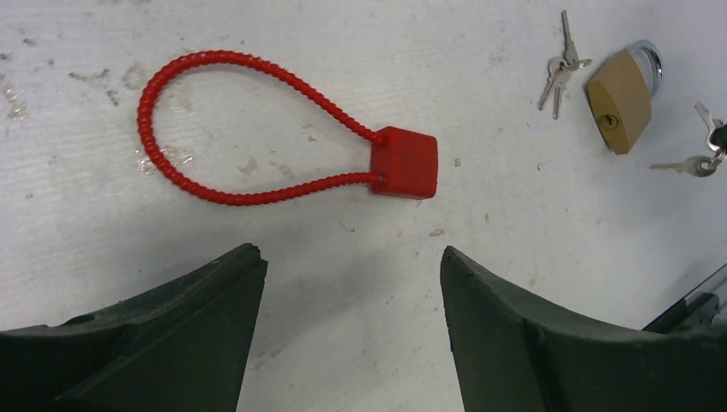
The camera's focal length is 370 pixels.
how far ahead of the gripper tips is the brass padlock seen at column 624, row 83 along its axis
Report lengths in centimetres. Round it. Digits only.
17

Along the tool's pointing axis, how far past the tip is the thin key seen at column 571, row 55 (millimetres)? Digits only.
182

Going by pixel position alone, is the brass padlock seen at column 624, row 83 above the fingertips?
Yes

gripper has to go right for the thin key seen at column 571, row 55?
Yes

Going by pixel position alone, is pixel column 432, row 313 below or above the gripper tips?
Below

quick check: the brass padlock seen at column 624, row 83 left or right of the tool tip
right

